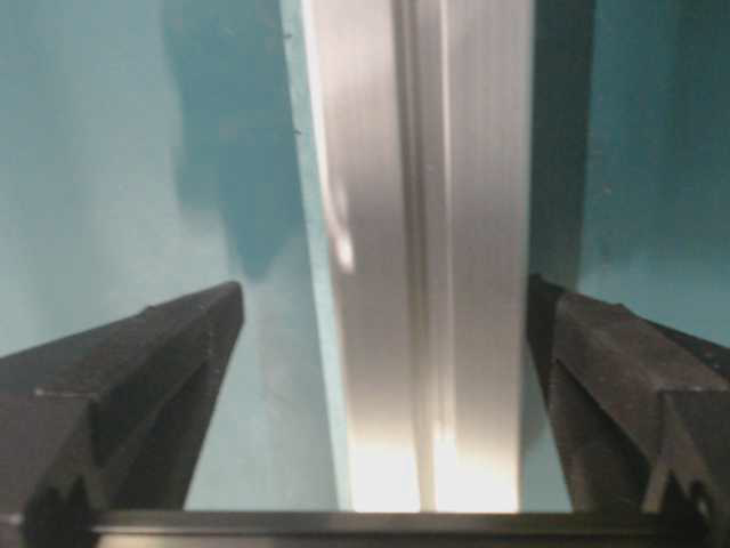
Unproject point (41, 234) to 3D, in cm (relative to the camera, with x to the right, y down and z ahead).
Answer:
(-7.4, -1.2, 17.2)

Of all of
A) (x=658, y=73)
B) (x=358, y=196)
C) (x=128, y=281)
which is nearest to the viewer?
(x=358, y=196)

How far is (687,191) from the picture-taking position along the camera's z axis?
15.8 centimetres

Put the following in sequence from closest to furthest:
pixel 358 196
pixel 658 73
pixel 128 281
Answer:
1. pixel 358 196
2. pixel 658 73
3. pixel 128 281

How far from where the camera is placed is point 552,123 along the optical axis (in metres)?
0.15

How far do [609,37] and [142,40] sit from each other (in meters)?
0.09

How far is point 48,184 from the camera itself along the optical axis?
0.17m

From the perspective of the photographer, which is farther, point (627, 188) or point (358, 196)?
point (627, 188)

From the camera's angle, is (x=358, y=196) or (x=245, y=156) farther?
(x=245, y=156)

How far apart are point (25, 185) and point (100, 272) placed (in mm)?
25

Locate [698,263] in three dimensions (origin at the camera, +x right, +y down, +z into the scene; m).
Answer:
(0.075, -0.005, 0.165)

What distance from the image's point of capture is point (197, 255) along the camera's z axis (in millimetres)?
173

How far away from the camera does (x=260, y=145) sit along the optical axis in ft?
0.53

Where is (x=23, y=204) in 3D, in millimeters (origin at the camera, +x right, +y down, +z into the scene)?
(-77, -18, 169)

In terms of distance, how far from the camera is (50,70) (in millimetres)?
154

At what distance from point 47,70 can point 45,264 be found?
0.152ft

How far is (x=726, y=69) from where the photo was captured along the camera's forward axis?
0.15m

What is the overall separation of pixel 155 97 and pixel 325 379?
0.256ft

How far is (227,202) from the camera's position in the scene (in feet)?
0.55

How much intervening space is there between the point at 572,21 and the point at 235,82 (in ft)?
0.22

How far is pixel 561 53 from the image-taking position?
146 millimetres

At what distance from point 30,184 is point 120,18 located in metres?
0.04
